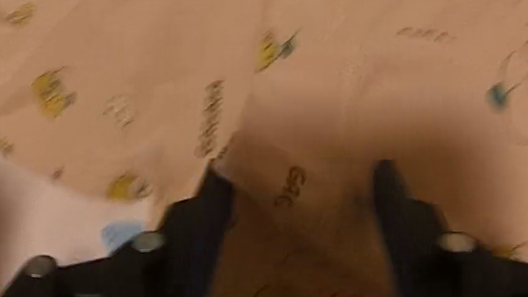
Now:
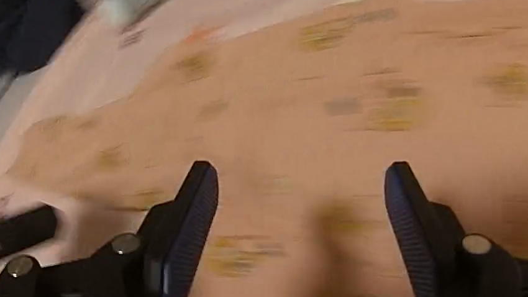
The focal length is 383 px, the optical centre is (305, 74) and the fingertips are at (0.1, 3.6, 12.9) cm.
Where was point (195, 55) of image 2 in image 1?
out of view
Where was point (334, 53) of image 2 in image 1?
[454, 5]
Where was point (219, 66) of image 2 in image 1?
out of view
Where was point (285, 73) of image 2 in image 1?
[377, 11]
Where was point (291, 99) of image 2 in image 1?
[391, 58]
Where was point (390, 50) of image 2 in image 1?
out of view
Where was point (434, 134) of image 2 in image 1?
out of view
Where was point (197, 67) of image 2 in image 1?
out of view
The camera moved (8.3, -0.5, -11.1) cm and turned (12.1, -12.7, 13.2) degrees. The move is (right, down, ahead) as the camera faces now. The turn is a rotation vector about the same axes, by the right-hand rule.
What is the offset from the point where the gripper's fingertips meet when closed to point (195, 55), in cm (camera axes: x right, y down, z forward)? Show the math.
Same point in image 1: out of view, so can't triangulate
Depth: about 32.5 cm
Right of the camera: about -9.6 cm
Down from the camera: about -1.6 cm
From the fingertips = (right, down, depth) - fingertips = (-9.6, -1.6, 32.5) - (0.1, 3.6, 12.9) = (-9.7, -5.2, 19.6) cm
Would the fingertips close on that exact spot? no
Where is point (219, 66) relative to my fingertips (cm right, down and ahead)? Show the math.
Same point in image 1: out of view, so can't triangulate
Depth: about 31.0 cm
Right of the camera = (x - centre x) * depth / focal length = (219 - 305) * 31.0 / 383 = -7.0 cm
Down from the camera = (y - centre y) * depth / focal length = (66 - 74) * 31.0 / 383 = -0.6 cm
From the fingertips = (right, down, depth) - fingertips = (-7.0, -0.6, 31.0) - (0.1, 3.6, 12.9) = (-7.1, -4.2, 18.1) cm
Would the fingertips close on that exact spot? no
